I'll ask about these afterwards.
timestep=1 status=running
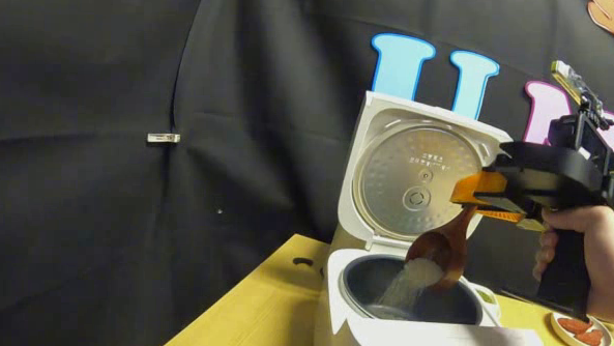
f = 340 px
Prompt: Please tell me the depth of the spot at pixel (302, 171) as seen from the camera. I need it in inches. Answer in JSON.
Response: {"result_in": 35.3}

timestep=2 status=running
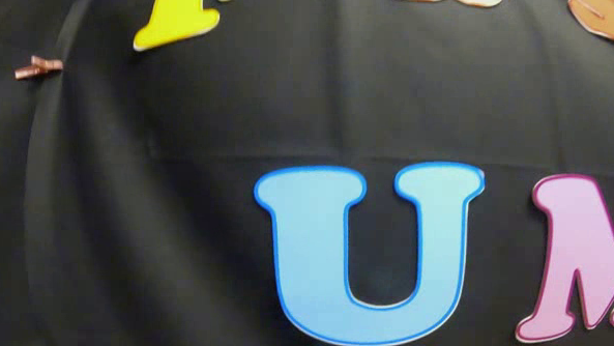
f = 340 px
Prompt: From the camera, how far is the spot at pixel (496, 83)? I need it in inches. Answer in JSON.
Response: {"result_in": 17.3}

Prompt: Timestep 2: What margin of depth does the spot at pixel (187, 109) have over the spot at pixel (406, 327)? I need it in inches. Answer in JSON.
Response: {"result_in": 4.8}

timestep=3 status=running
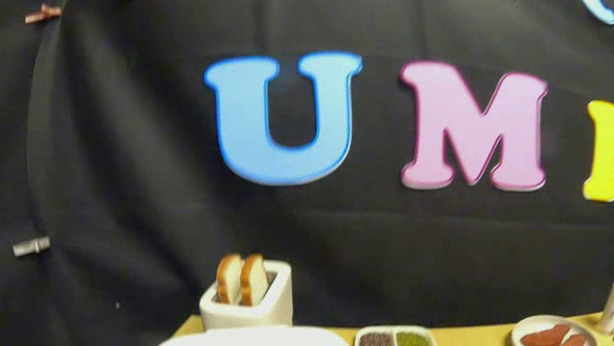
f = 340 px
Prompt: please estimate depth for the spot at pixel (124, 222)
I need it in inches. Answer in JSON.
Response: {"result_in": 28.5}

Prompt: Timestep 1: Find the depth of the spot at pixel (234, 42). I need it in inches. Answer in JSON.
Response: {"result_in": 34.5}

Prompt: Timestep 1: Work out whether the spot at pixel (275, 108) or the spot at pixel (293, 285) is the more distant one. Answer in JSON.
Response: {"result": "spot at pixel (275, 108)"}

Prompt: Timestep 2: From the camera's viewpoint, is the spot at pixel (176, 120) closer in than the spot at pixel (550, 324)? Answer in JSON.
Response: {"result": false}

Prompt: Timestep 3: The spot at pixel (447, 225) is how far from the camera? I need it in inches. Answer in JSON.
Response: {"result_in": 26.1}

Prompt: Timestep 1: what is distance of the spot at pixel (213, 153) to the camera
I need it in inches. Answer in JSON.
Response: {"result_in": 35.8}

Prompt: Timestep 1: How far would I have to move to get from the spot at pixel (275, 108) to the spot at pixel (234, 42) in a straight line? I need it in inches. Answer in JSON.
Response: {"result_in": 10.2}

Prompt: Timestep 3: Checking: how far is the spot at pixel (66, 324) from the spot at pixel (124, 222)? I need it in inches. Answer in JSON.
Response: {"result_in": 15.1}

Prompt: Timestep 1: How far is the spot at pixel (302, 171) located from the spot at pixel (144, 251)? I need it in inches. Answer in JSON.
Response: {"result_in": 20.4}

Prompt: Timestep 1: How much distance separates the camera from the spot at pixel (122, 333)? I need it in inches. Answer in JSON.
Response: {"result_in": 30.0}

